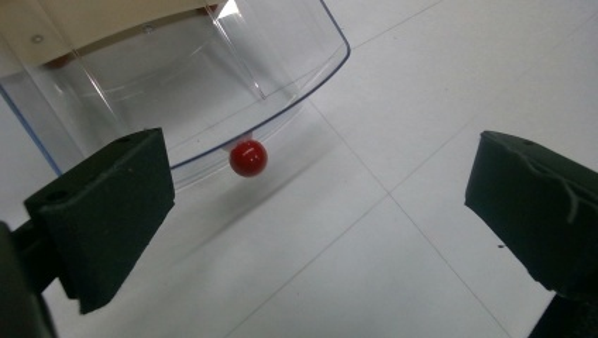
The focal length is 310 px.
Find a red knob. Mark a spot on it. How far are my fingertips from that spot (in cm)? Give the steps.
Where the fingertips would meet: at (312, 155), depth ≈ 10.8 cm
Red knob: at (247, 158), depth ≈ 13.4 cm
Forward = object depth - fingertip depth = 13.4 - 10.8 = 2.6 cm
Right of the fingertips ≈ -2.7 cm
Down from the fingertips ≈ 0.0 cm
Distance = √(forward² + right² + down²) = √(2.6² + (-2.7)² + 0.0²) = 3.7 cm
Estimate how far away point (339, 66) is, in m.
0.21
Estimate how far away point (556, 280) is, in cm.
6.4
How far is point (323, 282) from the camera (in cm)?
15.5
